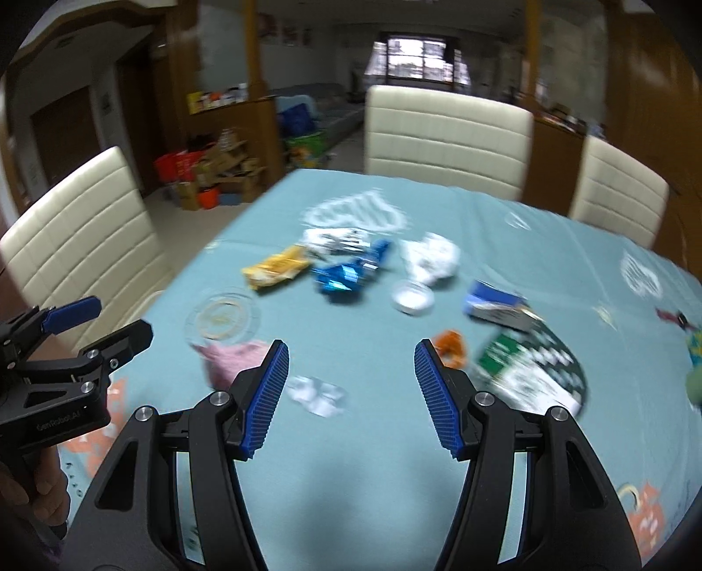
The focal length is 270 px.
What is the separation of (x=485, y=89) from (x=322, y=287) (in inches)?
217.15

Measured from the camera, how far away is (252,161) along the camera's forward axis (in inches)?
80.20

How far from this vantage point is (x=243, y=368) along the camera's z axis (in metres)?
0.221

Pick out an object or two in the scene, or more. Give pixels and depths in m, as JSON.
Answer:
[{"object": "green-white packet", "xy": [531, 374], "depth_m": 0.179}, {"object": "small white scrap", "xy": [317, 395], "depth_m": 0.217}, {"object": "small white lid", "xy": [412, 299], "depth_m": 0.286}]

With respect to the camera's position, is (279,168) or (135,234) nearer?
(135,234)

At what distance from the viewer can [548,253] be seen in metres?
0.352

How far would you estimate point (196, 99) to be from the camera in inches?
70.46

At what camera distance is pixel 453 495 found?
146 mm

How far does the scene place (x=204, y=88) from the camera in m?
1.815

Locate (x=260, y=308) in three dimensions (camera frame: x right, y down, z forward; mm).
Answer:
(-101, 29, 290)

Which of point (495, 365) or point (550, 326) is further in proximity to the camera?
point (550, 326)

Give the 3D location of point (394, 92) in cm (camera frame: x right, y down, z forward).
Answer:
(10.2, -44.1, 51.2)

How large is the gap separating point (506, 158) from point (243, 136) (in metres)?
2.132

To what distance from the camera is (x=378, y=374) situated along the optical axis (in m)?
0.231

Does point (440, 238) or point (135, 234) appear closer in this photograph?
point (440, 238)

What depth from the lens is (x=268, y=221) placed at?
16.79 inches

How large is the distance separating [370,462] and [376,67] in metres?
6.217

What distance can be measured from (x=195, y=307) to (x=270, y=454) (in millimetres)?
201
